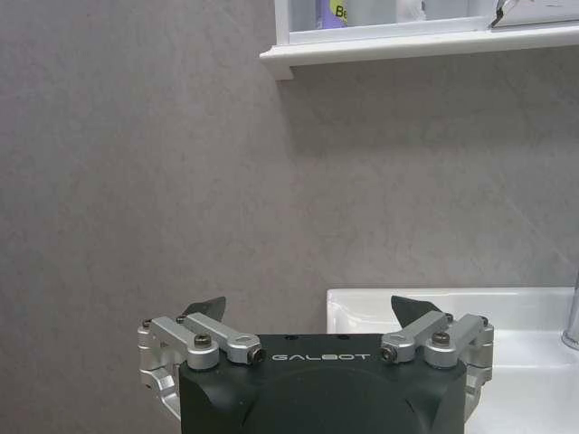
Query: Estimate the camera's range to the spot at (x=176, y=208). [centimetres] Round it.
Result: 66 centimetres.
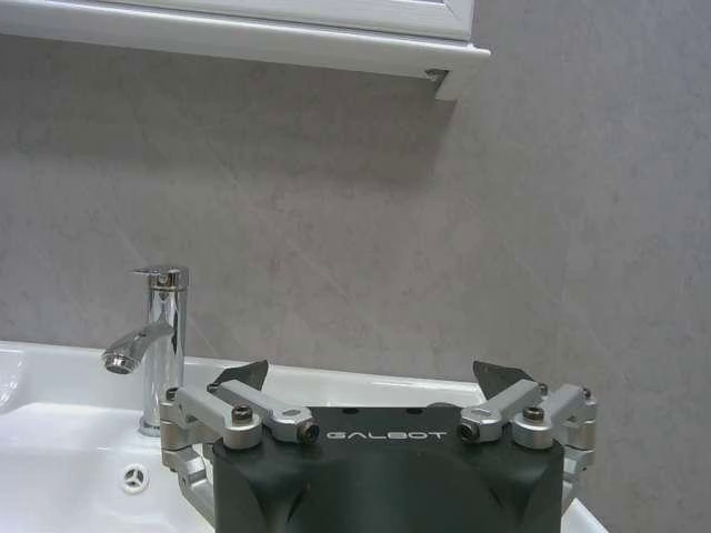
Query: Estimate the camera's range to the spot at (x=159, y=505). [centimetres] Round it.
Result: 44 centimetres.
